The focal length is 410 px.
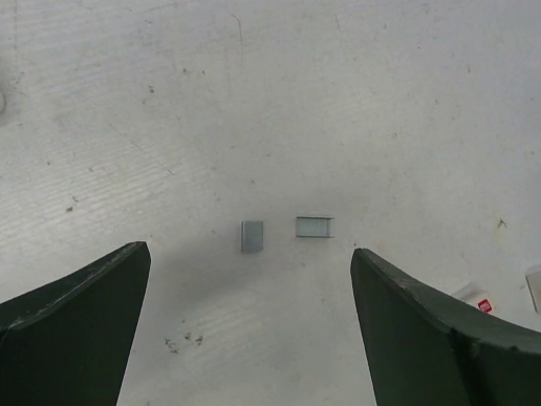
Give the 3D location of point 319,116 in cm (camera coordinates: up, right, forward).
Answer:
(5.6, 3.2, 27.3)

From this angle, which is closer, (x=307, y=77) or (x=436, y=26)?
(x=307, y=77)

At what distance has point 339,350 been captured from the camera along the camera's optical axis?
10.54 inches

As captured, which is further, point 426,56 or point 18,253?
point 426,56

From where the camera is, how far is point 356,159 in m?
0.278

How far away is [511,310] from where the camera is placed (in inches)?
11.87

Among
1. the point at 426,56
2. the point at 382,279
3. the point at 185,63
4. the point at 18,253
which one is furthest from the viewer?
the point at 426,56

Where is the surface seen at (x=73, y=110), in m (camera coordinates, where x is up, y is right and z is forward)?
(0.054, -0.114, 0.236)

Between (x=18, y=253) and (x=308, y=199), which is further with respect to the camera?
(x=308, y=199)

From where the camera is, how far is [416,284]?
106mm

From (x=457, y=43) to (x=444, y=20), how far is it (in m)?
0.019

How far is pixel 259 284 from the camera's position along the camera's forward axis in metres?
0.257

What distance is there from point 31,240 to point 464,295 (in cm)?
28.3

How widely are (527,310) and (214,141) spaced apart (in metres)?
0.259

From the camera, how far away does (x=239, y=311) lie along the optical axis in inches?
9.97

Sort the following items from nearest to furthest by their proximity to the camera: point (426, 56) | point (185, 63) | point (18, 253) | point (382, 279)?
1. point (382, 279)
2. point (18, 253)
3. point (185, 63)
4. point (426, 56)

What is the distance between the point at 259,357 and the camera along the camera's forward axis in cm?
25.5

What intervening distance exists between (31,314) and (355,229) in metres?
0.220

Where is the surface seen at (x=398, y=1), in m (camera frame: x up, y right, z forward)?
(0.142, 0.091, 0.293)

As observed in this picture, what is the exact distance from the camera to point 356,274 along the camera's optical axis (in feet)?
0.463

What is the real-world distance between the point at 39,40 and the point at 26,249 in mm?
120

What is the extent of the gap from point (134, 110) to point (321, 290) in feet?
0.528

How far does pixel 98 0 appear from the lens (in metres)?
0.243
